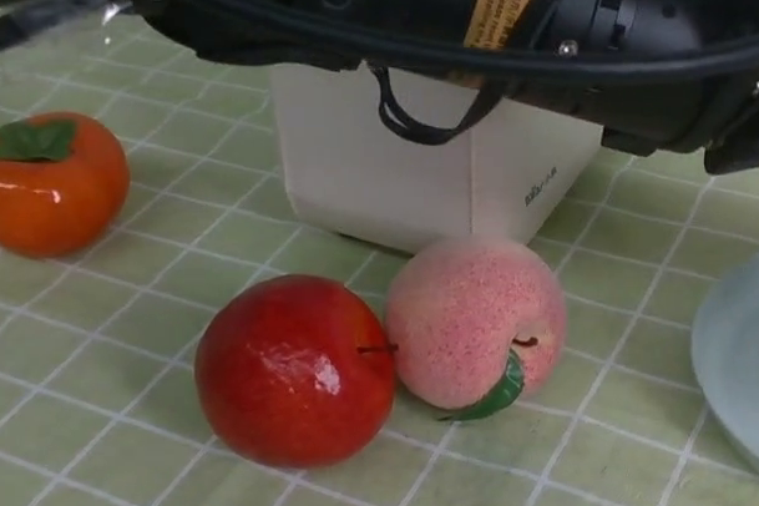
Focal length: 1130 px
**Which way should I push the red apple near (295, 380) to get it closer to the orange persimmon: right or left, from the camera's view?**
left

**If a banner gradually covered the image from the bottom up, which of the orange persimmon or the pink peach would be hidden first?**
the pink peach

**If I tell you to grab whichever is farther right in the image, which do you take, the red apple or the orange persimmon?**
the red apple

